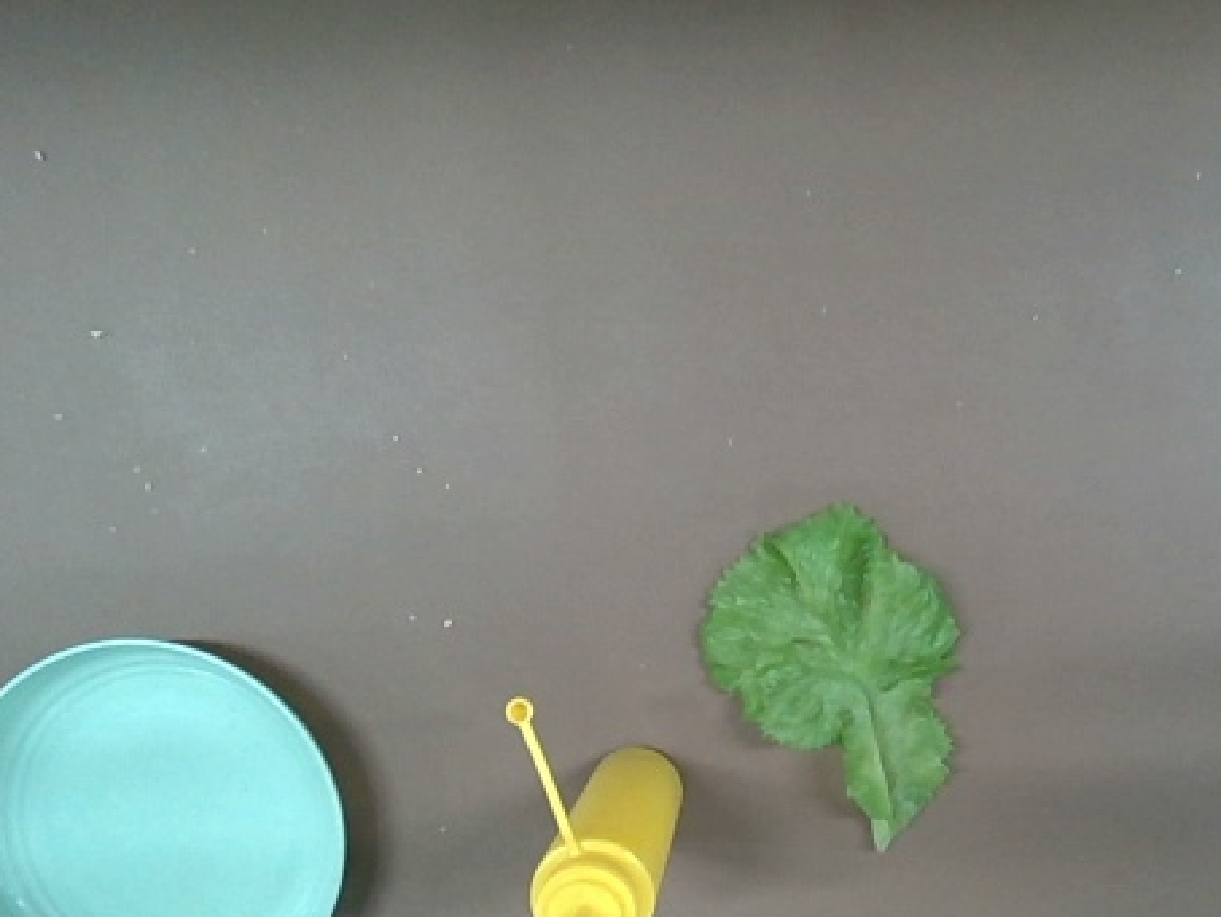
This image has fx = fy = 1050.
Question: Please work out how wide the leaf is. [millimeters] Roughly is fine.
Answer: 145

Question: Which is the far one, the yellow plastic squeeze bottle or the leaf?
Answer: leaf

